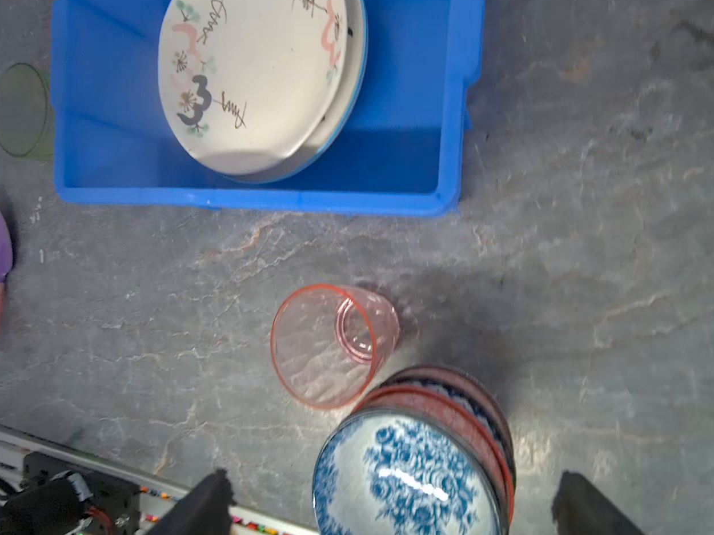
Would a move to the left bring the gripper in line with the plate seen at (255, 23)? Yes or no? Yes
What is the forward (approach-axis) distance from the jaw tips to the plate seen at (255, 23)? Estimated 34.2 cm.
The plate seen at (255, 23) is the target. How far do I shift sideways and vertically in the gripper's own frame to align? Move 11.9 cm to the left and 12.2 cm up.
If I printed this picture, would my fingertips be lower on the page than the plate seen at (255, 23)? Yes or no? Yes.
